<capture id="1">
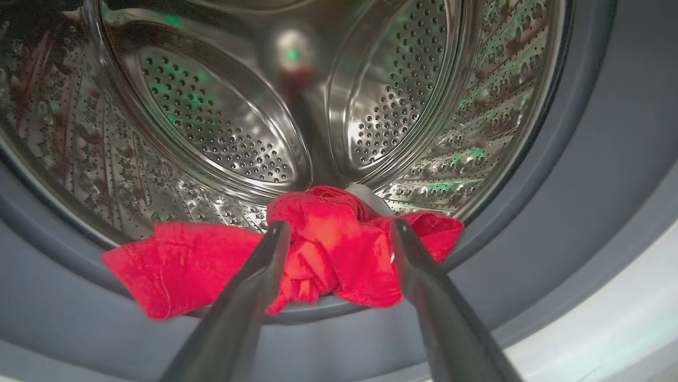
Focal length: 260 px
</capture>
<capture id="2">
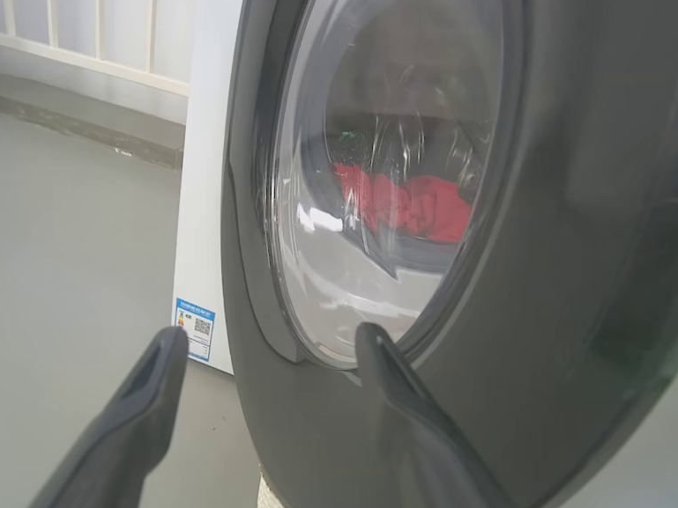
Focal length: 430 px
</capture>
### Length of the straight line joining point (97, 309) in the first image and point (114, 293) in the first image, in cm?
1.4

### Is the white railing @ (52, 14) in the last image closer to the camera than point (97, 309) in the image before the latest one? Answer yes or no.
no

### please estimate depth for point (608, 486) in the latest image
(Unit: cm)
79.5

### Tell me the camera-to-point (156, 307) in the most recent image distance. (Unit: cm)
79.9

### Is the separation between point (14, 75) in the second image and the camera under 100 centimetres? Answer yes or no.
no

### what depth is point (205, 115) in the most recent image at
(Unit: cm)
55.9

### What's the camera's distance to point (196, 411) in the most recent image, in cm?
64.4

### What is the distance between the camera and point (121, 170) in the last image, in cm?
121.0

